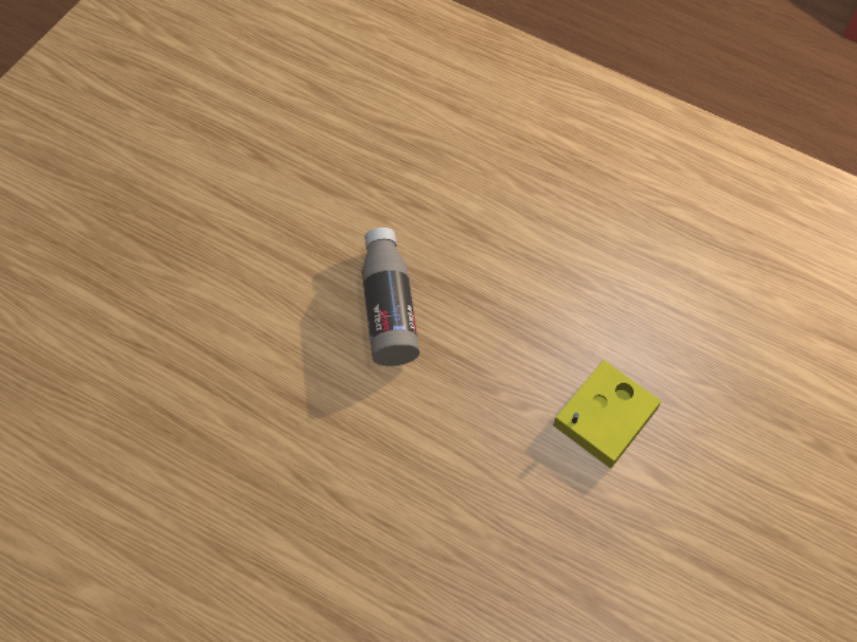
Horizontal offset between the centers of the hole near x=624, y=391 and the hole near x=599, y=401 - 1.0 inches
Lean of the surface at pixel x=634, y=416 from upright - 89 degrees
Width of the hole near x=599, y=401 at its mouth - 0.5 inches
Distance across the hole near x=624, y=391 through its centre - 0.7 inches
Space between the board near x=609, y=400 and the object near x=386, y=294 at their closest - 5.4 inches
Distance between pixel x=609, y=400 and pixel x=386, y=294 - 8.9 inches
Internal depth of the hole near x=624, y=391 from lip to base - 0.6 inches
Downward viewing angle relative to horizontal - 62 degrees
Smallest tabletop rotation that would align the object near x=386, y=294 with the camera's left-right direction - 82 degrees
